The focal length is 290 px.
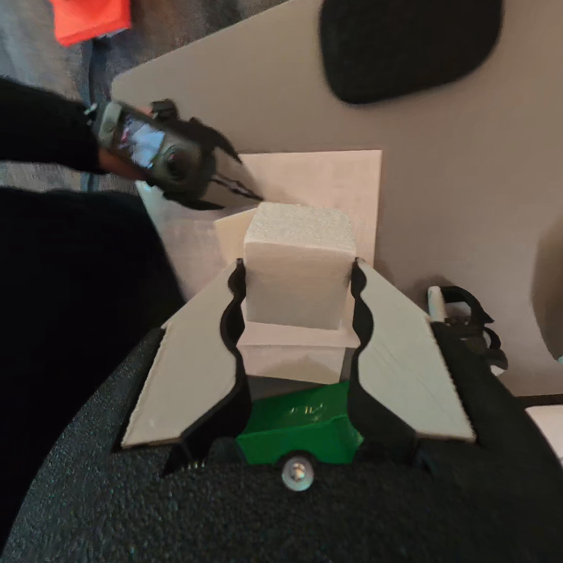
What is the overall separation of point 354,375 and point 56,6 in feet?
5.241

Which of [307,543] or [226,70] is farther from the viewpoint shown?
[226,70]

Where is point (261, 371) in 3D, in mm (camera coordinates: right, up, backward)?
(-32, -153, -482)

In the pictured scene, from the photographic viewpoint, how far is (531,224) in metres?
0.335

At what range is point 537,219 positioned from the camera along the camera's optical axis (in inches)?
13.08

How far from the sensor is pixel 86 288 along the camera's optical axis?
323 mm

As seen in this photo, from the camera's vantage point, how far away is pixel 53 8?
47.49 inches

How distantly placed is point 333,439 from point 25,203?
21.21 inches

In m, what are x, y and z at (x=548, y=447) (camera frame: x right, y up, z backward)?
(0.056, -0.035, -0.055)

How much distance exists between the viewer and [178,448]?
61 millimetres

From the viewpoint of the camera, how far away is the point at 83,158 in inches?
12.60

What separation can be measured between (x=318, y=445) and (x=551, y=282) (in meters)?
0.439

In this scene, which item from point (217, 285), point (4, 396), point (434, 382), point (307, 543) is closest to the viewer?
point (307, 543)

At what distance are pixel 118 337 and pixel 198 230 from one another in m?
0.179

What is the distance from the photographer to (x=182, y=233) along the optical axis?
0.436 meters

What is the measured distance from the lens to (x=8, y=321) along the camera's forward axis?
10.03 inches

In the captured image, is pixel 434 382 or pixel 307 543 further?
pixel 434 382

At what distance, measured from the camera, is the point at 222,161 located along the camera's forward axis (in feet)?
1.097

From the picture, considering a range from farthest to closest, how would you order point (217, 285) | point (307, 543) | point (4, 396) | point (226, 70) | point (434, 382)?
point (226, 70), point (4, 396), point (217, 285), point (434, 382), point (307, 543)

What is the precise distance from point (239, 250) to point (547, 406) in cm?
48.8

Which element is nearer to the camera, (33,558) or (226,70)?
(33,558)

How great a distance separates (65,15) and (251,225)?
4.893 ft

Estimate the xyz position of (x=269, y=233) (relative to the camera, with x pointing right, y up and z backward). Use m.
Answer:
(-0.005, 0.021, -0.130)
